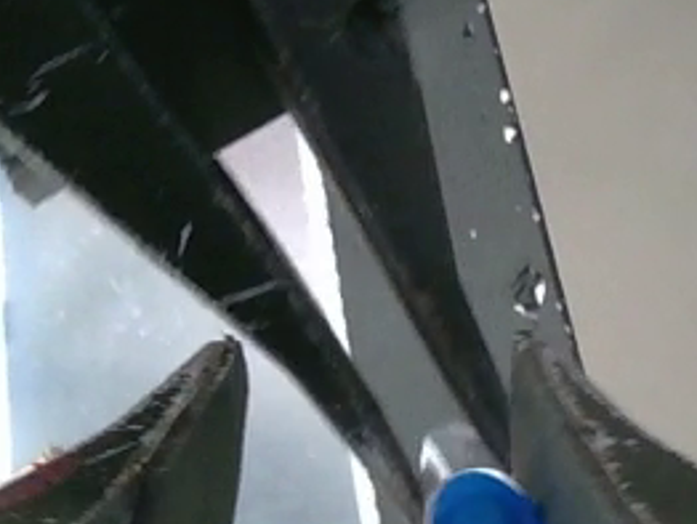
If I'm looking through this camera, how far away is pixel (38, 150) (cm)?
12.7 centimeters

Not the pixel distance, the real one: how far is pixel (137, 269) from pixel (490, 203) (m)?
0.277 meters

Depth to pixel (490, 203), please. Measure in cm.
42.7 centimeters

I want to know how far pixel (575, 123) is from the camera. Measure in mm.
401 millimeters

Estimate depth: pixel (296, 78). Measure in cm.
13.5 centimeters

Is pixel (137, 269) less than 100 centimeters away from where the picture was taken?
Yep

